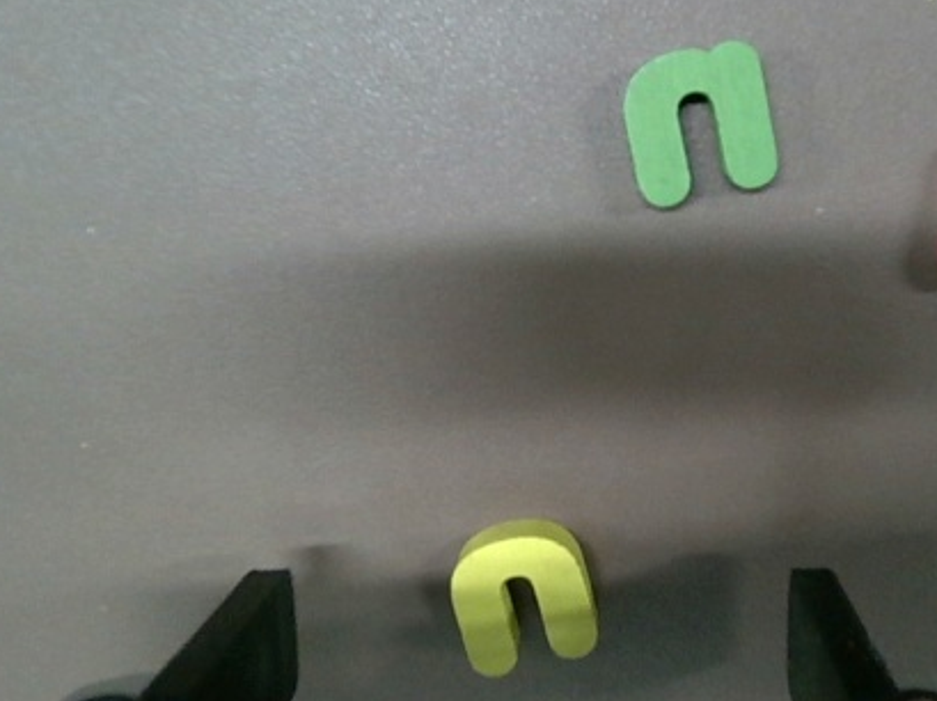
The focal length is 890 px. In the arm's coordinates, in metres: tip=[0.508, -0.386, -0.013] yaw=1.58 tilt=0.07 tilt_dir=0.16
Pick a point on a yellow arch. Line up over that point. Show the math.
Yellow arch: pixel (532, 550)
Going straight down, the gripper lands at: (542, 593)
Error right in the image ~ -0.001 m
Error up in the image ~ 0.013 m
Image right, in the arm's axes = (cos(yaw), sin(yaw)) = (cos(1.58), sin(1.58)) = (-0.009, 1.000)
Image up, in the arm's axes = (-sin(yaw), cos(yaw)) = (-1.000, -0.009)
Move = error right * image right + error up * image up = -0.001 * (-0.009, 1.000) + 0.013 * (-1.000, -0.009) = (-0.013, -0.001) m
Goal = tip + move = (0.508, -0.386) + (-0.013, -0.001) = (0.495, -0.387) m
Length of the move = sqrt((-0.013)**2 + (-0.001)**2) = 0.013 m
Already lined up (within 0.02 m)? 0.013 < 0.02, so yes
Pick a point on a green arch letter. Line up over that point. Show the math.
Green arch letter: pixel (725, 74)
Going straight down, the gripper lands at: (542, 593)
Error right in the image ~ 0.032 m
Error up in the image ~ 0.094 m
Image right, in the arm's axes = (cos(yaw), sin(yaw)) = (cos(1.58), sin(1.58)) = (-0.009, 1.000)
Image up, in the arm's axes = (-sin(yaw), cos(yaw)) = (-1.000, -0.009)
Move = error right * image right + error up * image up = 0.032 * (-0.009, 1.000) + 0.094 * (-1.000, -0.009) = (-0.094, 0.031) m
Goal = tip + move = (0.508, -0.386) + (-0.094, 0.031) = (0.414, -0.355) m
Length of the move = sqrt((-0.094)**2 + 0.031**2) = 0.099 m
Already lined up (within 0.02 m)? 0.099 >= 0.02, so no
